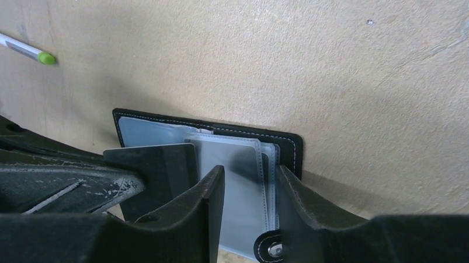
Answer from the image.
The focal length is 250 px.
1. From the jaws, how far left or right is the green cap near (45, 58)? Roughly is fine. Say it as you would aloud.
Left: eighteen centimetres.
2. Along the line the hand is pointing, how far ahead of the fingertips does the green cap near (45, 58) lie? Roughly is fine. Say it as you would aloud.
Eleven centimetres.
